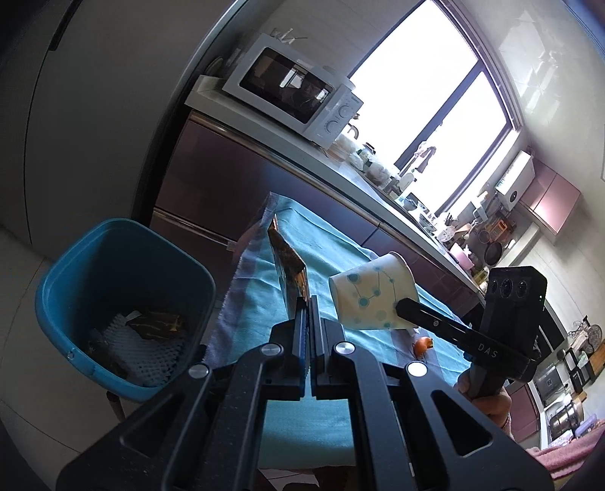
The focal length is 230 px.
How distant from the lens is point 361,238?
85.4 centimetres

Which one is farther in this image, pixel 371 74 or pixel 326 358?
pixel 371 74

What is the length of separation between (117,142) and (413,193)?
1.829 m

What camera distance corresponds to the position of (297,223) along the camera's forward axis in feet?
1.428

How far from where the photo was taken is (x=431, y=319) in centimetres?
18.1

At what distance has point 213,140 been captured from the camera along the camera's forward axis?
1.742 feet

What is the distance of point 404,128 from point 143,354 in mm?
1637

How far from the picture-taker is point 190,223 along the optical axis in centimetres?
66.7

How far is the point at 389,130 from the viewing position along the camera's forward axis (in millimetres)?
1284

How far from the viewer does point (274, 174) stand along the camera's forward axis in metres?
0.630

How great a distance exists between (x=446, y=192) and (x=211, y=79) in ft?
6.268

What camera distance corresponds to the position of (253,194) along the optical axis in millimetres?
656

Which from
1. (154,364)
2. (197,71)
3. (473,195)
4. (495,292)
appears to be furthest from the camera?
(473,195)

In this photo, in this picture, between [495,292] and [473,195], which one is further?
[473,195]

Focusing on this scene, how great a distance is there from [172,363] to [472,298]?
6.495ft

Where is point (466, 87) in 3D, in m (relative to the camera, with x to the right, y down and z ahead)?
(1.168, -1.141, 1.086)

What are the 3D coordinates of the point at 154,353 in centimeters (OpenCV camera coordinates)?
(-21.6, 15.7, 25.3)

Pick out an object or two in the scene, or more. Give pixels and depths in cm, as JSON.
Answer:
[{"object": "gold wrapper", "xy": [287, 268], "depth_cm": 12.9}]
